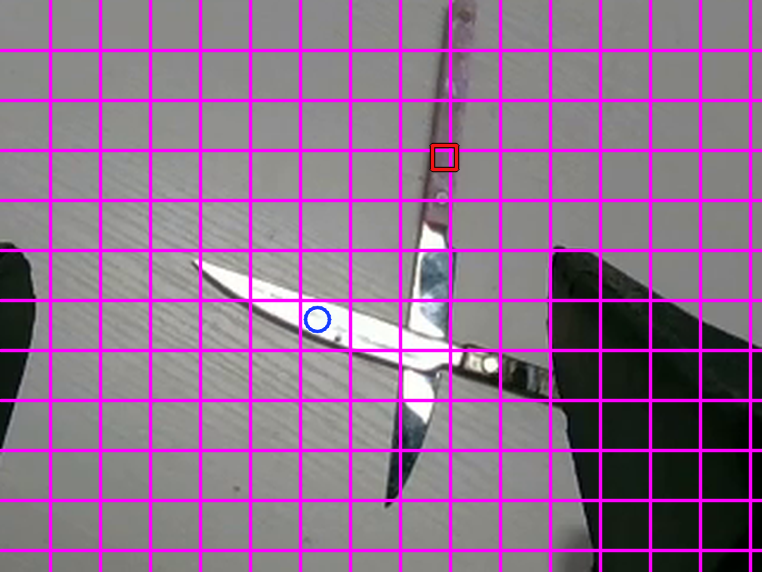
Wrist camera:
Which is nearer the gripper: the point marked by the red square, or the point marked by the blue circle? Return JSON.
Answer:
{"answer": "point marked by the blue circle"}
